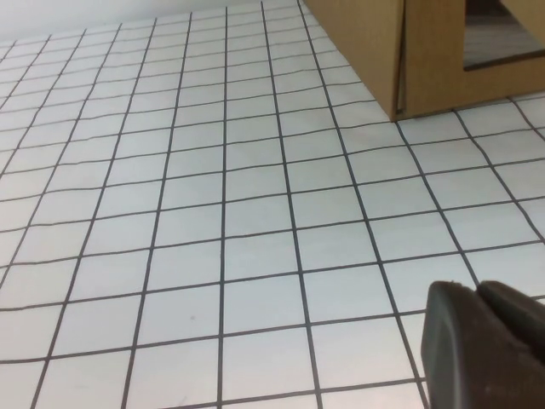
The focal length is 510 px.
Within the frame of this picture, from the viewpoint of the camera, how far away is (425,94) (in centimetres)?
41.5

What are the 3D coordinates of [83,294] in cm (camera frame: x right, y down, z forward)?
(-11.3, 5.1, 31.9)

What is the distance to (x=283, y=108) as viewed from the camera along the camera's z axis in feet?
1.53

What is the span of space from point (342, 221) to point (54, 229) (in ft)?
0.67

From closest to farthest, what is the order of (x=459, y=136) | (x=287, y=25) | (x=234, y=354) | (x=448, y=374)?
(x=448, y=374) → (x=234, y=354) → (x=459, y=136) → (x=287, y=25)

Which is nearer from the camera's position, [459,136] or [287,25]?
[459,136]

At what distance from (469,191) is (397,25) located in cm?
13.3

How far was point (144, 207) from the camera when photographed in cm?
38.0

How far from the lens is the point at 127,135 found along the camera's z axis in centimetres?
46.2

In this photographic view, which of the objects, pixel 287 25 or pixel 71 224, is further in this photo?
pixel 287 25

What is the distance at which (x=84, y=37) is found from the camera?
0.66 meters

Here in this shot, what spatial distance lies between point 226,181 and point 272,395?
183 mm

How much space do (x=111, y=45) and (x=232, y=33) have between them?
0.15 meters

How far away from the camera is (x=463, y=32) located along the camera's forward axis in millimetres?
389

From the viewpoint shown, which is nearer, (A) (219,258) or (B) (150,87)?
(A) (219,258)

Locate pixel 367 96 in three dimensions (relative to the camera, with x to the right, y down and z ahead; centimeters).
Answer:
(9.0, -10.4, 46.7)

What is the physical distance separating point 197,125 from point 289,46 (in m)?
0.17

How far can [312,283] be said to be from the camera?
0.30 metres

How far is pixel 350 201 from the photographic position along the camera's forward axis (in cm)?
35.8

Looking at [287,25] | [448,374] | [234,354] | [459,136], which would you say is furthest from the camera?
[287,25]

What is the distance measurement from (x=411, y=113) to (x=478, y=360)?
0.36 meters

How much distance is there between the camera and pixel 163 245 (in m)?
0.34

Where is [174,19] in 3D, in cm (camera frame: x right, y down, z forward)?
(-12.1, -25.2, 68.0)
